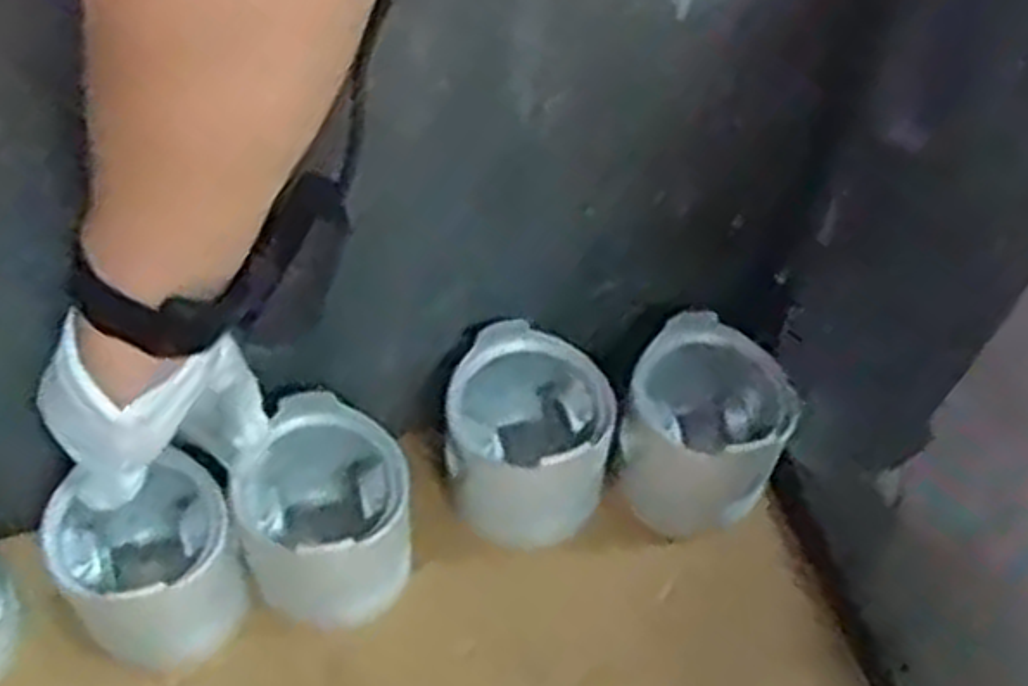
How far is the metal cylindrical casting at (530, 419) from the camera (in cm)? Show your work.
Opposite edges: (524, 320), (524, 549)
Actual size ≈ 12.1 cm
Size in pixels = 549 − 320 = 229 px
Focal length ≈ 1260 px
Depth = focal length × actual size ÷ size in pixels = 1260 × 12.1 ÷ 229 = 66.6 cm
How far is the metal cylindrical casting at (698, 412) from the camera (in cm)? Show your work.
Opposite edges: (690, 310), (690, 538)
Actual size ≈ 12.0 cm
Size in pixels = 538 − 310 = 228 px
Depth = focal length × actual size ÷ size in pixels = 1260 × 12.0 ÷ 228 = 66.3 cm
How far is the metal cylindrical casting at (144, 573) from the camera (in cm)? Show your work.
Opposite edges: (154, 462), (208, 659)
Actual size ≈ 10.0 cm
Size in pixels = √((208 − 154)² + (659 − 462)²) = 204 px
Depth = focal length × actual size ÷ size in pixels = 1260 × 10.0 ÷ 204 = 61.8 cm
